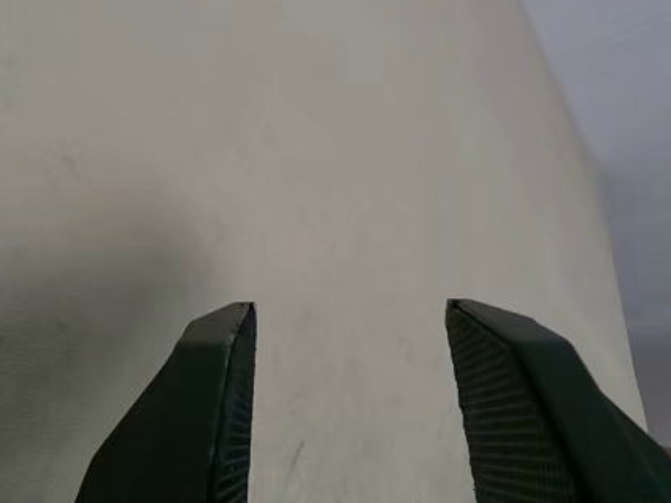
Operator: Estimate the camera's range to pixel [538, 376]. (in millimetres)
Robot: Around 73 millimeters.
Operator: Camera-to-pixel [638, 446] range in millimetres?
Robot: Depth: 66 millimeters.
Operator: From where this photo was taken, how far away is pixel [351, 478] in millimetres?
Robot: 186 millimeters or so.
